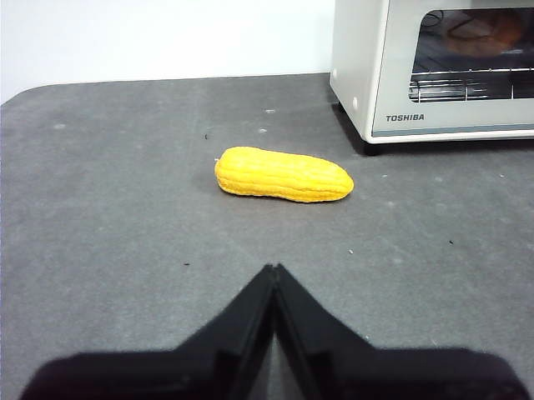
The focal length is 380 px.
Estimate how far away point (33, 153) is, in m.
0.471
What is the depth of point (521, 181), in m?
0.389
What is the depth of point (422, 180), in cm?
39.6
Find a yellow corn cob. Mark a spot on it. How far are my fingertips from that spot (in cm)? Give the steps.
Where the fingertips would meet: at (276, 291), depth: about 12.3 cm
Yellow corn cob: at (249, 171), depth: about 35.7 cm
Ahead = object depth - fingertip depth = 35.7 - 12.3 = 23.4 cm
Right of the fingertips: about -2.4 cm
Down from the fingertips: about -5.7 cm
Distance = sqrt(ahead^2 + right^2 + down^2) = sqrt(23.4^2 + (-2.4)^2 + (-5.7)^2) = 24.2 cm
